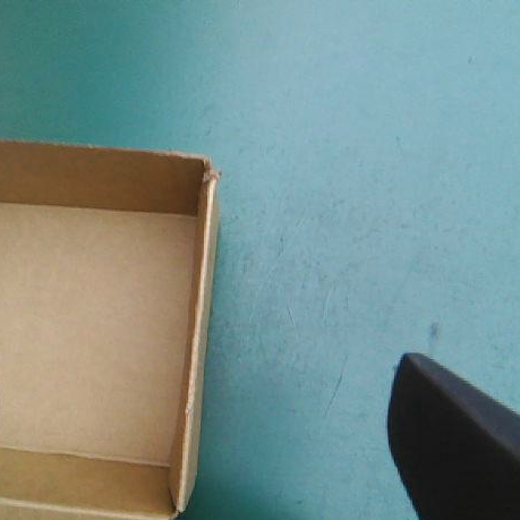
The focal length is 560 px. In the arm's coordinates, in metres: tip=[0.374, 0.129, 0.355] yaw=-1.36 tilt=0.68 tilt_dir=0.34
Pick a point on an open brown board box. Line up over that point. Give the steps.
Open brown board box: pixel (51, 307)
Where the gripper would land: (223, 414)
Error right in the picture ≈ -0.124 m
Error up in the picture ≈ 0.072 m
Picture right, in the arm's axes = (cos(yaw), sin(yaw)) = (cos(-1.36), sin(-1.36)) = (0.209, -0.978)
Picture up, in the arm's axes = (-sin(yaw), cos(yaw)) = (0.978, 0.209)
Move = error right × picture right + error up × picture up = -0.124 × (0.209, -0.978) + 0.072 × (0.978, 0.209) = (0.044, 0.136) m
Target = tip + move = (0.374, 0.129) + (0.044, 0.136) = (0.418, 0.265) m
Length of the move = √(0.044² + 0.136²) = 0.143 m
Lined up before the move (within 0.02 m)? 0.143 ≥ 0.02, so no
